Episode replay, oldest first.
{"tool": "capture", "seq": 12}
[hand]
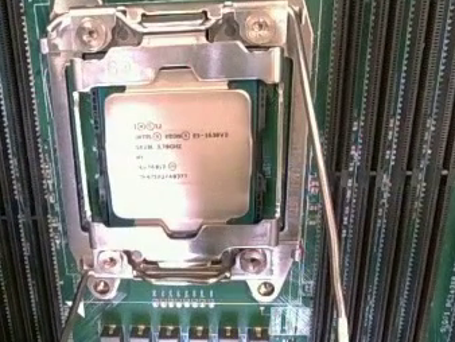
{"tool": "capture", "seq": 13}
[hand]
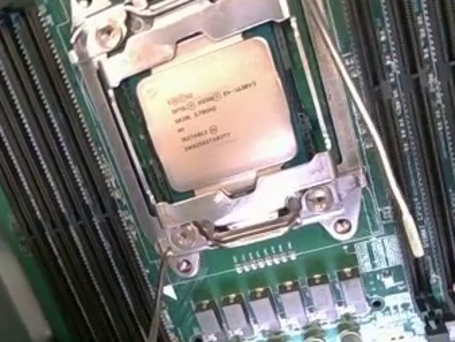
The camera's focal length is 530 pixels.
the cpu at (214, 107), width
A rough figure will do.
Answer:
44 millimeters
